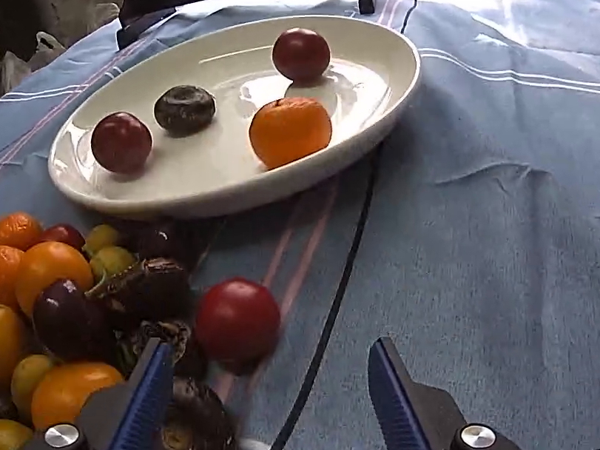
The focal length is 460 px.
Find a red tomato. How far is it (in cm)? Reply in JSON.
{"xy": [238, 318], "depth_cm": 15.7}
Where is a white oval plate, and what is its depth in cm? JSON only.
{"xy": [209, 172], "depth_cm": 26.7}
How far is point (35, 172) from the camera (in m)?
0.325
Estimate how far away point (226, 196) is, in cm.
19.7
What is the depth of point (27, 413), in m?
0.152
